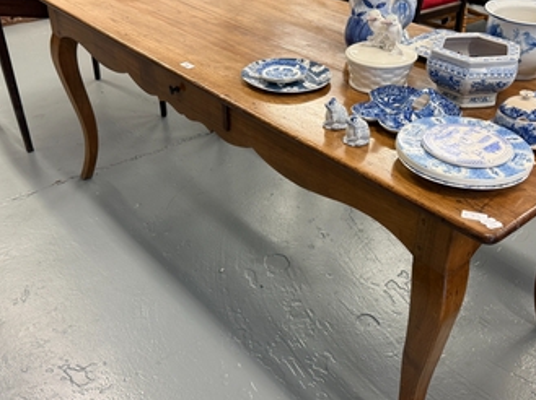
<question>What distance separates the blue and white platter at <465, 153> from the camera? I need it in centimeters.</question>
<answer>Approximately 143.9 cm.</answer>
